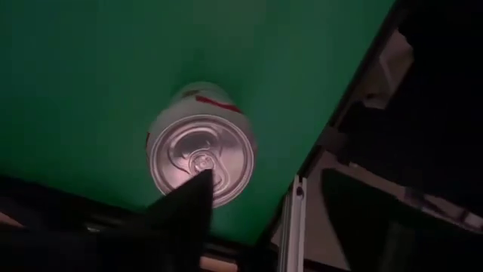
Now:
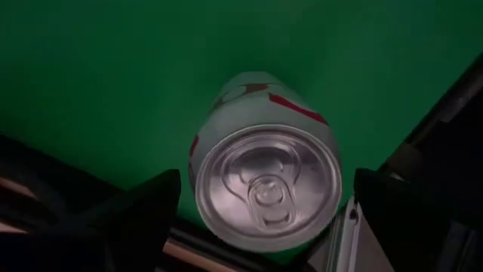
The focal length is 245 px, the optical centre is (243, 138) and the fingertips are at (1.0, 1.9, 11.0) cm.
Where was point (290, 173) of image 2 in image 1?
[216, 148]
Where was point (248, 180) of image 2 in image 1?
[187, 156]
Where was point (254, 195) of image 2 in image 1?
[193, 166]
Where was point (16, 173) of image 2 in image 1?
out of view
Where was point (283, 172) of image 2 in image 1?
[211, 148]
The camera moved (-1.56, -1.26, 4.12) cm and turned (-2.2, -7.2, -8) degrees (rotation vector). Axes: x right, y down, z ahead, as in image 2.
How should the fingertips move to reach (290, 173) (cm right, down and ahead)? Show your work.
Same point in image 1: (216, 148)
Lens distortion: small
Without the rotation = (216, 148) rotated by (2.2, 7.2, 8) degrees = (246, 137)
Disparity in x = 246 − 290 = -44 px
Pixels from centre = 246 − 243 = 3 px
Depth = (focal length × move right − pixels from centre × move ahead) / disparity = (245 × (-1.56) − 3 × 4.12) / (-44) = (-382.2 − 12.36) / (-44) = -394.56 / (-44) = 9.0 cm
Right of the camera = (x − centre x) × depth / focal length = (290 − 243) × 9.0 / 245 = 1.7 cm
Down from the camera = (y − centre y) × depth / focal length = (173 − 138) × 9.0 / 245 = 1.3 cm
Offset = (right, down, depth) − fingertips = (1.7, 1.3, 9.0) − (1.0, 1.9, 11.0) = (0.7, -0.6, -2.0) cm
Is that point where the fingertips would close? maybe
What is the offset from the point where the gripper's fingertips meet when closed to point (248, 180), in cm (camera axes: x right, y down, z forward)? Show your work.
Same point in image 1: (187, 156)
Lens distortion: small
Without the rotation = (187, 156) rotated by (2.2, 7.2, 8) degrees = (217, 141)
Disparity in y = 141 − 180 = -39 px
Pixels from centre = 141 − 138 = 3 px
Depth = (focal length × move down − pixels from centre × move ahead) / disparity = (245 × (-1.26) − 3 × 4.12) / (-39) = (-308.7 − 12.36) / (-39) = -321.06 / (-39) = 8.2 cm
Right of the camera = (x − centre x) × depth / focal length = (248 − 243) × 8.2 / 245 = 0.2 cm
Down from the camera = (y − centre y) × depth / focal length = (180 − 138) × 8.2 / 245 = 1.4 cm
Offset = (right, down, depth) − fingertips = (0.2, 1.4, 8.2) − (1.0, 1.9, 11.0) = (-0.8, -0.5, -2.8) cm
Is that point where the fingertips would close? maybe
